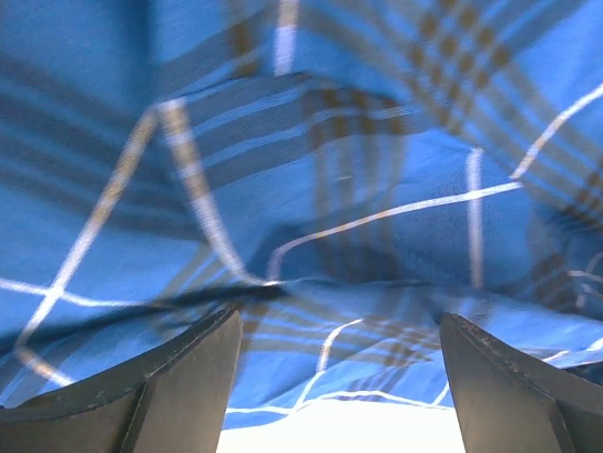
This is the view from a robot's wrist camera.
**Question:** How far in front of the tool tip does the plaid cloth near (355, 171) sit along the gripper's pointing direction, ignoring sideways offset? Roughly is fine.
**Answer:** roughly 4 cm

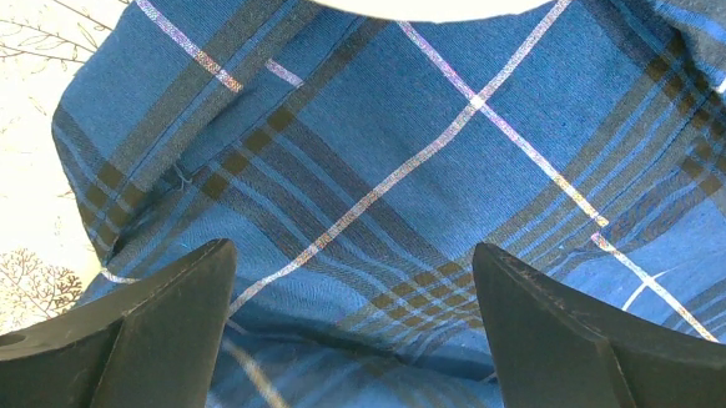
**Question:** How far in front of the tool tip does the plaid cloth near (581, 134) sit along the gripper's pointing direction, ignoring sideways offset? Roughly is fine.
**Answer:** roughly 4 cm

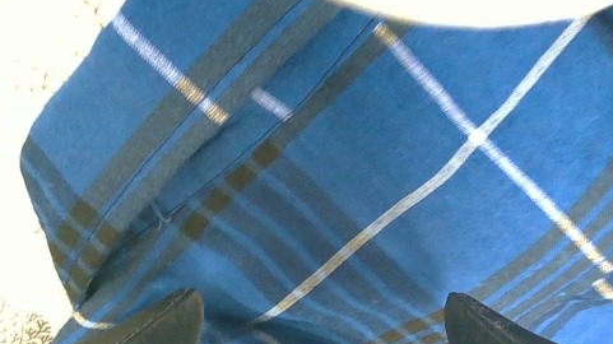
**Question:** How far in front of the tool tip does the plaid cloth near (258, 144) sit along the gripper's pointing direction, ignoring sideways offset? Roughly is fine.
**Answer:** roughly 3 cm

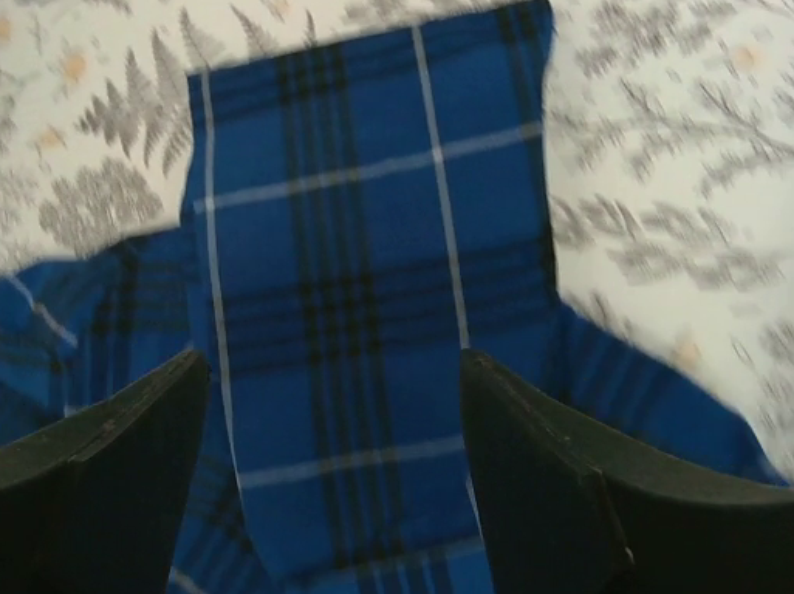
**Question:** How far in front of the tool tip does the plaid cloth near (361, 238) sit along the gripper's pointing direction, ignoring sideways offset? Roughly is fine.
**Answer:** roughly 10 cm

